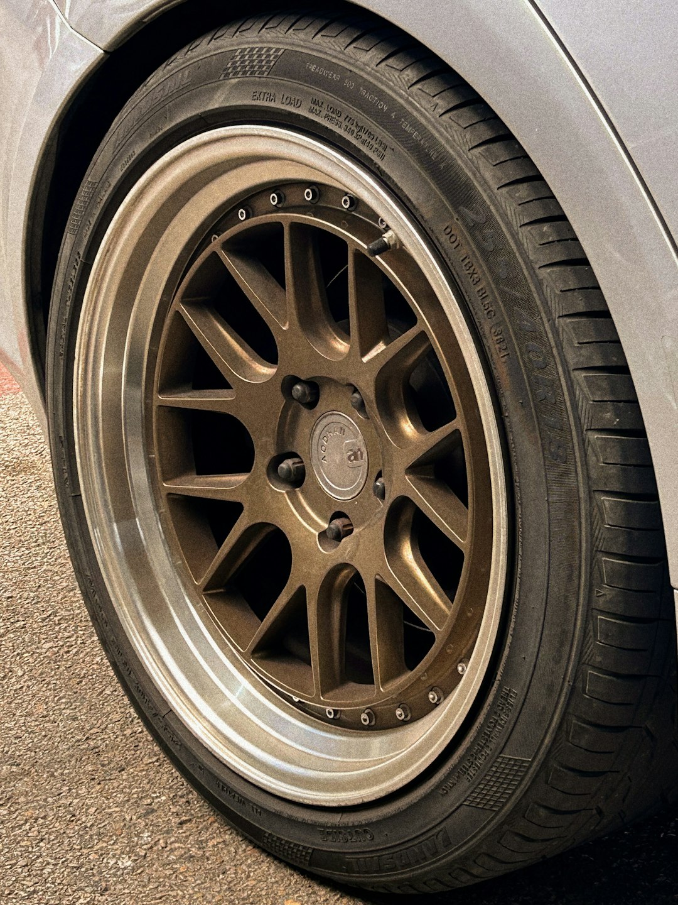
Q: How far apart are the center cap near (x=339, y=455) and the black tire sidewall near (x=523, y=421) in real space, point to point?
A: 0.236m.
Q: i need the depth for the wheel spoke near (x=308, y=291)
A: 1.157m.
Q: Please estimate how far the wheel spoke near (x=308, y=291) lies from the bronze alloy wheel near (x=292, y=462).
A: 0.130m.
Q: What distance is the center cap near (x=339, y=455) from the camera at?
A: 1.157m.
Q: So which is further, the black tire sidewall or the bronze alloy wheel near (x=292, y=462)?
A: The bronze alloy wheel.
